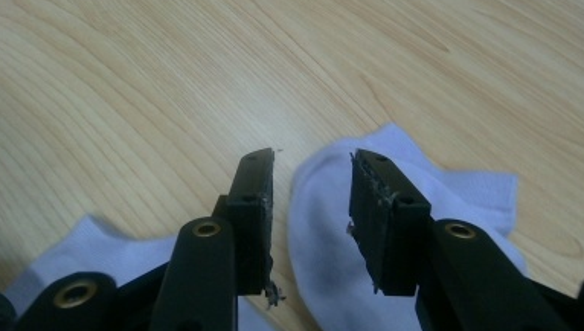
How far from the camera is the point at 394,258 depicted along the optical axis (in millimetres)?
78

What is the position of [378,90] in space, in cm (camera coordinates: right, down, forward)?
(5.0, -4.3, 19.4)

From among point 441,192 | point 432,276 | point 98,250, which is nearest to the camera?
point 432,276

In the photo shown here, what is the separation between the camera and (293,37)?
20.5 centimetres

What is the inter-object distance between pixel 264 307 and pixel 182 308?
0.314ft

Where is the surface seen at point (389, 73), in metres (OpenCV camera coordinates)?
(0.058, -0.055, 0.200)

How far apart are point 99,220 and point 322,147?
11.2 cm

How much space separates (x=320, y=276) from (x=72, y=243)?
10.7 cm

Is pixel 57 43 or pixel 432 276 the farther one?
pixel 57 43

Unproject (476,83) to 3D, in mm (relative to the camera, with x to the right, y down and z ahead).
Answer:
(112, -50, 204)

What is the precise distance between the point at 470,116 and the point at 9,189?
241mm

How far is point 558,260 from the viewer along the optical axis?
0.531 feet

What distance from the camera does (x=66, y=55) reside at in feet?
0.603

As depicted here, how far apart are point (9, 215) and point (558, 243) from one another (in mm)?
259

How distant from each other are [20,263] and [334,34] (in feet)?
0.668

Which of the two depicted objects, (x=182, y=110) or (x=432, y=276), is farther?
(x=182, y=110)

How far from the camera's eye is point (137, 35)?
195 mm

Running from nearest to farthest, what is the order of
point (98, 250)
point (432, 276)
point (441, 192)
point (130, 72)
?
point (432, 276), point (98, 250), point (441, 192), point (130, 72)

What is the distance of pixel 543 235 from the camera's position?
0.166 m

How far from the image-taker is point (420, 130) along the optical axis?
185 millimetres

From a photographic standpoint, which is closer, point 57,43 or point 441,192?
point 441,192

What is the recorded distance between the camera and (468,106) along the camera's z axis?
0.196 meters

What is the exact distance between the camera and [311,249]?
0.141 metres
